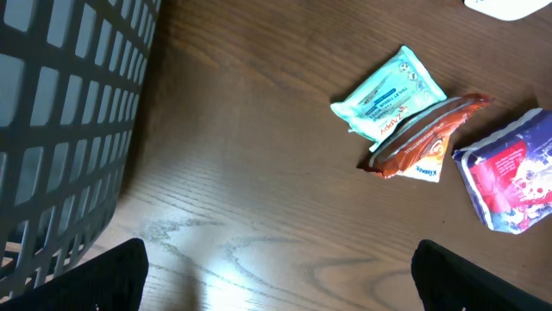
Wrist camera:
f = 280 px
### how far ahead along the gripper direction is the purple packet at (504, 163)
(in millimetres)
Along the tool axis, the purple packet at (504, 163) sits beyond the tool tip by 231 millimetres.

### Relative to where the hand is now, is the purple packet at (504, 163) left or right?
Relative to the gripper, the purple packet at (504, 163) is on the right.

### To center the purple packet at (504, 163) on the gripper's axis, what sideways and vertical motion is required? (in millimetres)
In the gripper's own frame, pointing the fingers straight at the purple packet at (504, 163) calls for a shift of 278 millimetres to the right and 85 millimetres down.

